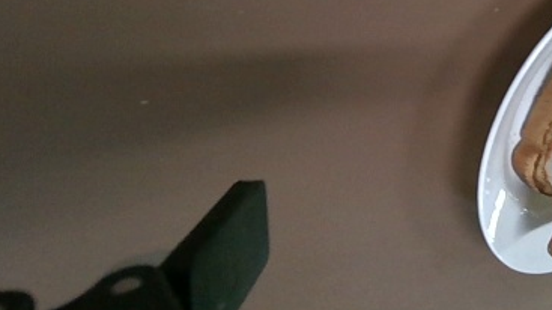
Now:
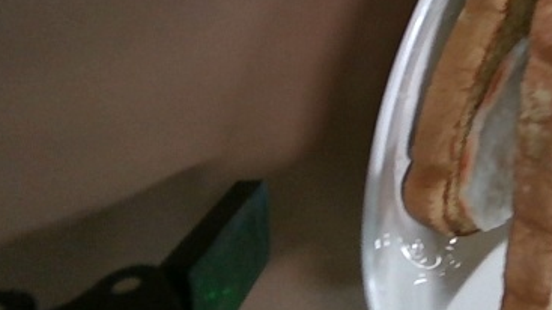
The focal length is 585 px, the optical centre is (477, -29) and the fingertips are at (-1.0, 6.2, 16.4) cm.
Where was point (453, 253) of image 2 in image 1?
[539, 204]
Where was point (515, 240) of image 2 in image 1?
out of view
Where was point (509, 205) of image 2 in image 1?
out of view
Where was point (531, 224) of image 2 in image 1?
out of view
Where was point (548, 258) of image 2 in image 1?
out of view
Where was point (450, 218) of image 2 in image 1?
[537, 179]
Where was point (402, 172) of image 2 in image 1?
[514, 144]
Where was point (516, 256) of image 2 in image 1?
out of view
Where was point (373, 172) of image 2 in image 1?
[494, 133]
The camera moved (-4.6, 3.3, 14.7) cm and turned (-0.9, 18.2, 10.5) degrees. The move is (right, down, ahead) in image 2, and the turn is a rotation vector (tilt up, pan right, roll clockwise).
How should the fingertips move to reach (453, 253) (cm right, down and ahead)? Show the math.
Match in image 1: (539, 204)
Lens distortion: small
Corrected for the turn = (539, 204) rotated by (0.9, -18.2, -10.5) degrees = (394, 197)
Shift in x = 394 - 453 = -59 px
Pixels from centre = 394 - 477 = -83 px
Depth = (focal length * move right - pixels from centre * move ahead) / shift = (585 * (-4.6) - (-83) * 14.7) / (-59) = (-2691 - (-1220.1)) / (-59) = -1470.9 / (-59) = 24.9 cm
Right of the camera = (x - centre x) * depth / focal length = (453 - 477) * 24.9 / 585 = -1.0 cm
Down from the camera = (y - centre y) * depth / focal length = (253 - (-29)) * 24.9 / 585 = 12.0 cm
From the fingertips = (right, down, depth) - fingertips = (-1.0, 12.0, 24.9) - (-1.0, 6.2, 16.4) = (0.0, 5.8, 8.5) cm
If I closed now, would that point be between the fingertips? no
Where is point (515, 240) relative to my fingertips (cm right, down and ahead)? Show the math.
Match in image 1: out of view, so can't triangulate
Depth by eye: about 20.9 cm
Right of the camera = (x - centre x) * depth / focal length = (515 - 477) * 20.9 / 585 = 1.4 cm
Down from the camera = (y - centre y) * depth / focal length = (240 - (-29)) * 20.9 / 585 = 9.6 cm
From the fingertips = (right, down, depth) - fingertips = (1.4, 9.6, 20.9) - (-1.0, 6.2, 16.4) = (2.4, 3.4, 4.5) cm
If I closed now, would that point be between the fingertips? no
